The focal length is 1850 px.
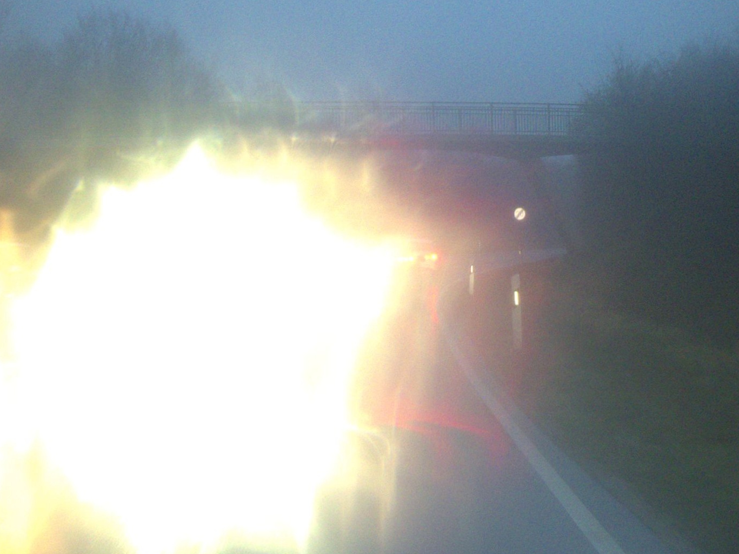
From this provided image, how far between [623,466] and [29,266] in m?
15.9

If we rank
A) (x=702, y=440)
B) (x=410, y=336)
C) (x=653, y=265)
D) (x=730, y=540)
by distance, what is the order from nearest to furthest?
(x=730, y=540) < (x=702, y=440) < (x=410, y=336) < (x=653, y=265)

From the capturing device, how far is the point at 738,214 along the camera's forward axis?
32.8 metres

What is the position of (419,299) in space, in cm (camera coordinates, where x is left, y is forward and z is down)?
(-101, 3748, 45)

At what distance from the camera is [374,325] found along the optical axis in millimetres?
37497

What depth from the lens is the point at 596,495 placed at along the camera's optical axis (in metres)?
11.1

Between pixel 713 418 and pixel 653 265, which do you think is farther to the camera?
pixel 653 265

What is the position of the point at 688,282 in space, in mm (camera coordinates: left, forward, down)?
(-6785, 39489, 121)

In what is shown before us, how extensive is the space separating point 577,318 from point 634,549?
55.3 ft

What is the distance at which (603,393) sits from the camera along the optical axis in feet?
63.4

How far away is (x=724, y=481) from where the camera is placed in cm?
1215

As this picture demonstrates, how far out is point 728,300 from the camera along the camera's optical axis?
114 ft

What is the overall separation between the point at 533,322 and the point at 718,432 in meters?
10.8

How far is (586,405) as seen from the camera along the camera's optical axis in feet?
56.6

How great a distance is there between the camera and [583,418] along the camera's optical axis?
1612cm

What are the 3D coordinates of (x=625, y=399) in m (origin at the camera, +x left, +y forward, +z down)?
(-2.41, 17.49, 1.15)

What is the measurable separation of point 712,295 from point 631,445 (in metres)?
25.4

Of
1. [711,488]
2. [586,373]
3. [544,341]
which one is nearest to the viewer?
[711,488]

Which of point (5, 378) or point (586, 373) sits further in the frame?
point (5, 378)

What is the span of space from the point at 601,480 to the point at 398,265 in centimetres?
2494

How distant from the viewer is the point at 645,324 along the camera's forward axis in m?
32.1

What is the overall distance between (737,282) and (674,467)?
71.0ft

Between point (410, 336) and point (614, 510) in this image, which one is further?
point (410, 336)
